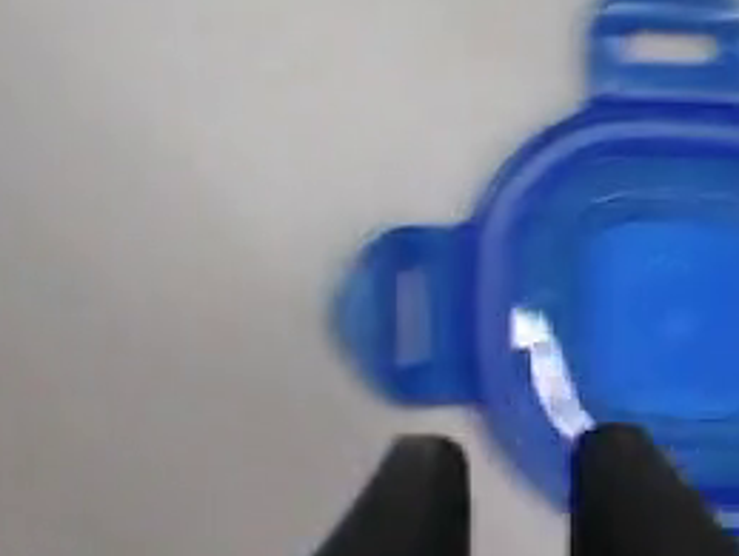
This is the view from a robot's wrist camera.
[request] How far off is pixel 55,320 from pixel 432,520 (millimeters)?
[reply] roughly 165 mm
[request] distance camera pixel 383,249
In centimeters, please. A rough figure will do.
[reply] roughly 26 cm
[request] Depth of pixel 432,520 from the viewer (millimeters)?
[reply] roughly 99 mm
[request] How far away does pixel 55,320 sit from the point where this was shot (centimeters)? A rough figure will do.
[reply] roughly 25 cm
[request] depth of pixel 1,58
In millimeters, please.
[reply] roughly 252 mm
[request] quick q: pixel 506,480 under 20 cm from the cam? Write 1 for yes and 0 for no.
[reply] 0
